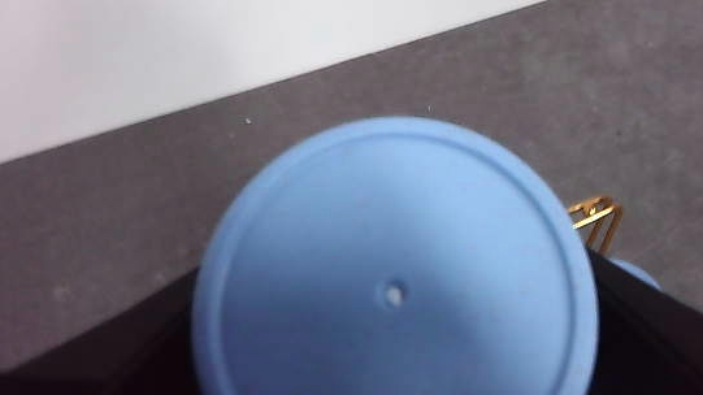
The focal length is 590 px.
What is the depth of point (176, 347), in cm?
9.3
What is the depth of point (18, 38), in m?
0.559
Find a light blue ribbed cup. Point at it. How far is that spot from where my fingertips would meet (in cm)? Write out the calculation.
Where the fingertips would meet: at (403, 255), depth ≈ 13.3 cm
Light blue ribbed cup: at (395, 294), depth ≈ 8.7 cm
Forward = object depth − fingertip depth = 8.7 − 13.3 = -4.6 cm
Right of the fingertips ≈ -0.1 cm
Down from the fingertips ≈ -0.4 cm
Distance = √(forward² + right² + down²) = √((-4.6)² + (-0.1)² + (-0.4)²) = 4.6 cm
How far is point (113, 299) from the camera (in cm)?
51.1
